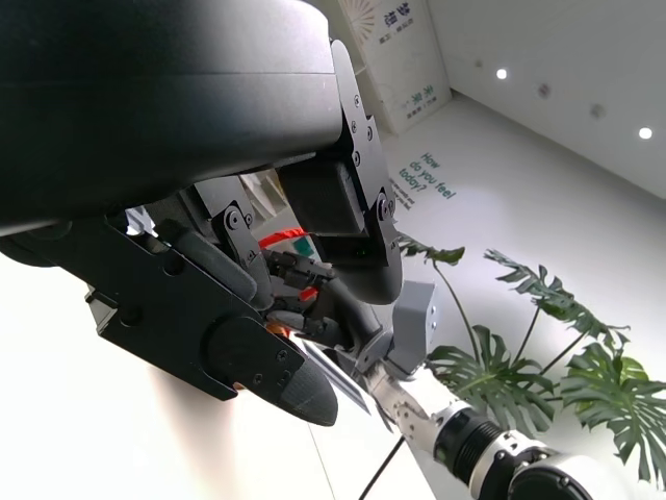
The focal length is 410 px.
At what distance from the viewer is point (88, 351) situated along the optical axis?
0.34 m

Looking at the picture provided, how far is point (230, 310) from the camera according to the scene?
10.2 cm

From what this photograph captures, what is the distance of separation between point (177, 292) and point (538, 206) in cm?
327.3

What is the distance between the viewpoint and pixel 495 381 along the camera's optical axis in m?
1.65

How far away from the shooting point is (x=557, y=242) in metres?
2.77

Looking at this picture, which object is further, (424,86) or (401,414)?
(424,86)

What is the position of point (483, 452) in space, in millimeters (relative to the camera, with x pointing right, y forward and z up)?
(139, 394, -195)

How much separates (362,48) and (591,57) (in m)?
1.90

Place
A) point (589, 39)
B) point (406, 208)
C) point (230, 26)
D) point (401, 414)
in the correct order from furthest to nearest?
point (406, 208) > point (589, 39) > point (401, 414) > point (230, 26)

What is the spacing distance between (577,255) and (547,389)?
127.8cm

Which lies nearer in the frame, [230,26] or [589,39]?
[230,26]

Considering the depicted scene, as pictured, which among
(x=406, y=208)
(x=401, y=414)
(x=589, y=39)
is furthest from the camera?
(x=406, y=208)

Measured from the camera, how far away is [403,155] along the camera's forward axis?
398.1cm

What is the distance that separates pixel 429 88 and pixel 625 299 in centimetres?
264.7

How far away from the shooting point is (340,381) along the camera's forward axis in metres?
1.08

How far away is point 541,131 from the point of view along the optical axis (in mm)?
3275

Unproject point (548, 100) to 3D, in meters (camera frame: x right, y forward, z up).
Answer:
(1.535, 2.988, 1.093)

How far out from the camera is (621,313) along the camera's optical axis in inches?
92.85

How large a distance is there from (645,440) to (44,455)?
68.81 inches

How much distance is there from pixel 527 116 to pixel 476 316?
1.74 meters

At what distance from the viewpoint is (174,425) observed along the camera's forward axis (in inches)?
14.93

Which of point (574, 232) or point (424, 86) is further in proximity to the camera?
point (424, 86)

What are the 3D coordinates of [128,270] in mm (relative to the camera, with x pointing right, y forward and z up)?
(-43, 84, -4)
